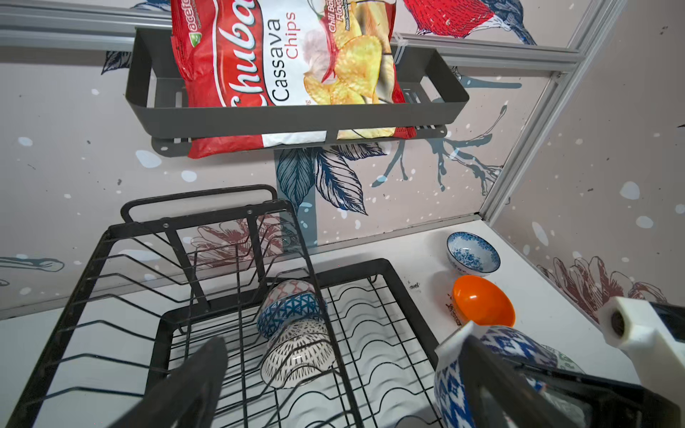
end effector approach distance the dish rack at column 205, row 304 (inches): 8.9
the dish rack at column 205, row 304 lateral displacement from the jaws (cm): left: 22.4
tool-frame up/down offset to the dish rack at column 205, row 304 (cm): down: 22.3
